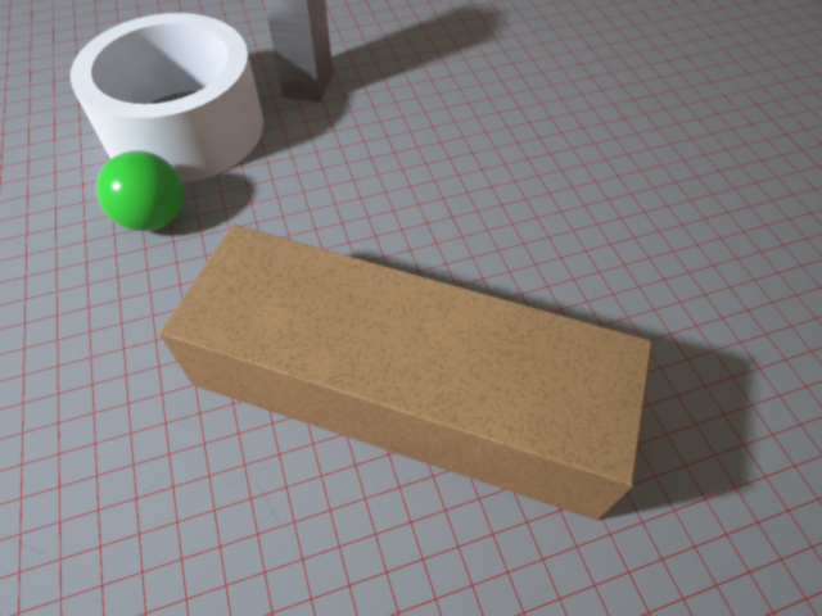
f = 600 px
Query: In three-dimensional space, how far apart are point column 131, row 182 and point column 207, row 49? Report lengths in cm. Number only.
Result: 12.2
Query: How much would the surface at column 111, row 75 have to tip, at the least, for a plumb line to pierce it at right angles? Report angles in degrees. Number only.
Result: 90
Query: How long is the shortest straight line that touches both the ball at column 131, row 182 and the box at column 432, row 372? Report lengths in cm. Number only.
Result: 5.6
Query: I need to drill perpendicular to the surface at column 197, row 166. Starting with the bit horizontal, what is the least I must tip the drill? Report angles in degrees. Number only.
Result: 0
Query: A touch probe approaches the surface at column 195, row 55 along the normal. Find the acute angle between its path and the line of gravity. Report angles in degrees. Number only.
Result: 90
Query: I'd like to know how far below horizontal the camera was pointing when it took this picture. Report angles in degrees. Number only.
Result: 57
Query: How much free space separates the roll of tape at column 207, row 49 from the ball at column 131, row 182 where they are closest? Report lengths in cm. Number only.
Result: 0.6
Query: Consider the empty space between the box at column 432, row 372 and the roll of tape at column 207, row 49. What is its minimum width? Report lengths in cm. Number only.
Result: 8.8
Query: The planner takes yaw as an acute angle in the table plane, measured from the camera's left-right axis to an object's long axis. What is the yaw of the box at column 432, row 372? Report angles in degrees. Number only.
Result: 19
